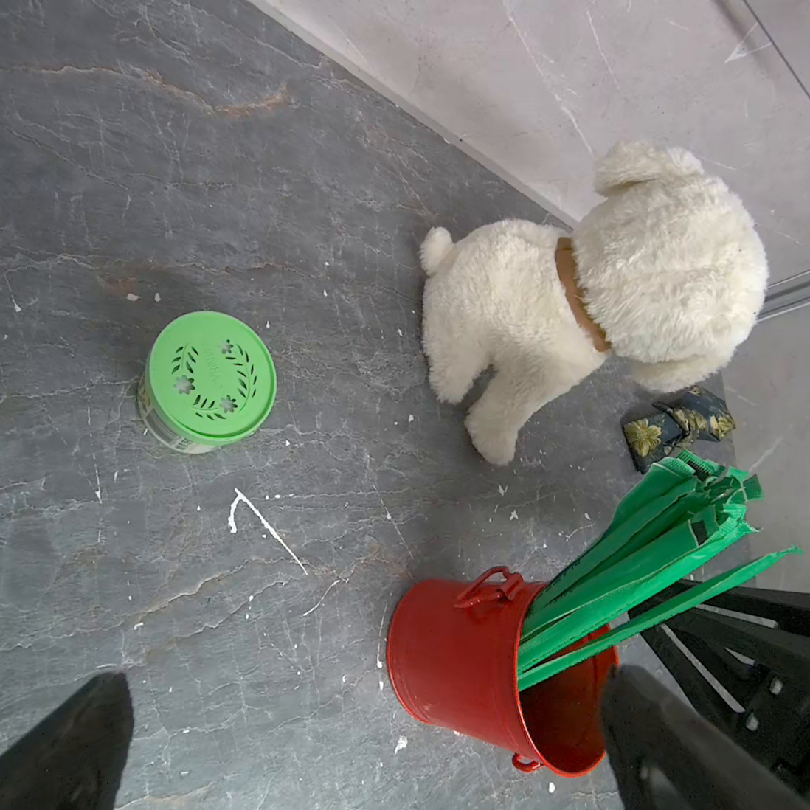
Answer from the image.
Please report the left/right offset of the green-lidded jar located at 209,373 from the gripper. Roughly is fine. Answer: Left by 3 inches
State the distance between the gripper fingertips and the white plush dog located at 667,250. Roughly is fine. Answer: Roughly 12 inches
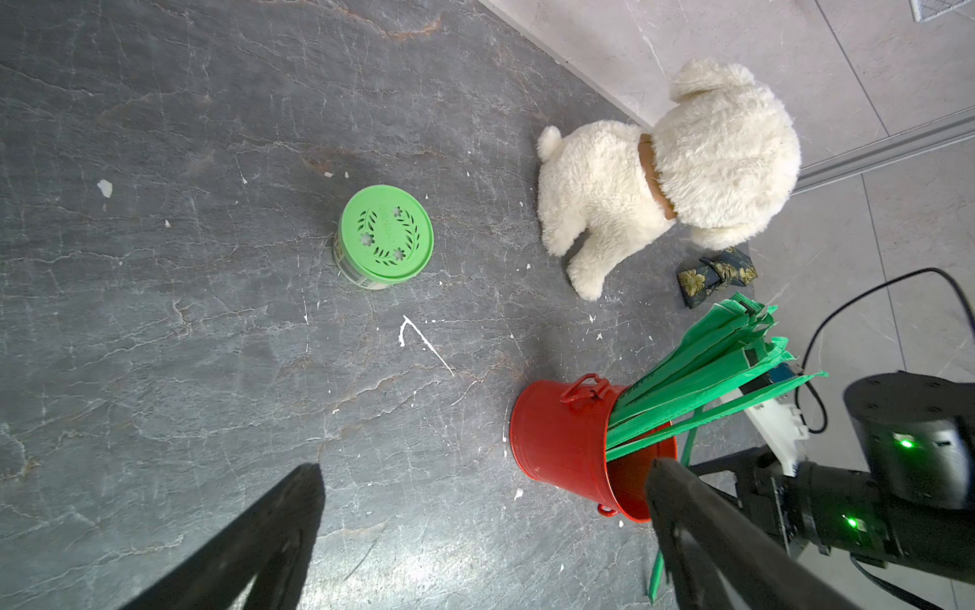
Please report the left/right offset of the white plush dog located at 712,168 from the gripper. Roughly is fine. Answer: Right by 7 inches
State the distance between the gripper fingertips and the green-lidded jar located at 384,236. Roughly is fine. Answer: Roughly 7 inches
